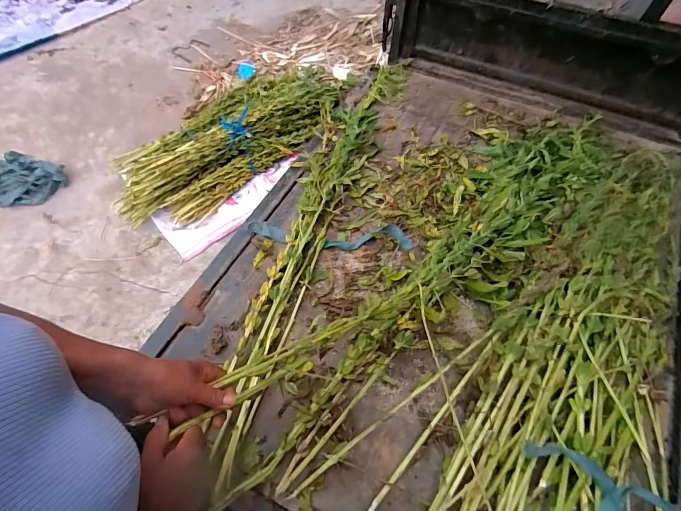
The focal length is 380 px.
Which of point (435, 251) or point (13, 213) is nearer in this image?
point (435, 251)

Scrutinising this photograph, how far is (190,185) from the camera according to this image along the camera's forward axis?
1516mm

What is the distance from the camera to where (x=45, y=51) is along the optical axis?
6.992ft

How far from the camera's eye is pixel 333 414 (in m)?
0.702

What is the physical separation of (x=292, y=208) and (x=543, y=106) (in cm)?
85.9

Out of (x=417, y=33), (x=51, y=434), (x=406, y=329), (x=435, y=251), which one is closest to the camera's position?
(x=51, y=434)

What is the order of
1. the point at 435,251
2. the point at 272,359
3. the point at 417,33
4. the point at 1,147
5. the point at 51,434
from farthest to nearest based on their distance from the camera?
the point at 1,147 → the point at 417,33 → the point at 435,251 → the point at 272,359 → the point at 51,434

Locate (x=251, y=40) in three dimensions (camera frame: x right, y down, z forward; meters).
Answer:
(-0.523, -1.250, 2.183)

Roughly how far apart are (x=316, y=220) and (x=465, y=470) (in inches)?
23.13

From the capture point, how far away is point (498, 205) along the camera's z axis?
93.1 cm

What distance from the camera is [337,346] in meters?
0.780

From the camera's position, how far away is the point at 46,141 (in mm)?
1785

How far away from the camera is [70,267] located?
148.3 cm

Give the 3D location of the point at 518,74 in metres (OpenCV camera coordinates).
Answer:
(0.552, -0.563, 1.195)

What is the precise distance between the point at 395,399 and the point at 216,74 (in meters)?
1.954

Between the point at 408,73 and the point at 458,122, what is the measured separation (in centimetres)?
26.5

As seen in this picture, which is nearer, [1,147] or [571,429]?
[571,429]

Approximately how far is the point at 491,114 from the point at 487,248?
559 millimetres

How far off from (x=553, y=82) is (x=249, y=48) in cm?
166.4

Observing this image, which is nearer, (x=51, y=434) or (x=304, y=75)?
(x=51, y=434)

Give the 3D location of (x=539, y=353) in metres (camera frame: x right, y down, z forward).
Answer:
(0.353, 0.173, 0.687)

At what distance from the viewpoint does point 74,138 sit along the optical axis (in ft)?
5.988

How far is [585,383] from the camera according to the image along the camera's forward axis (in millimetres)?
687
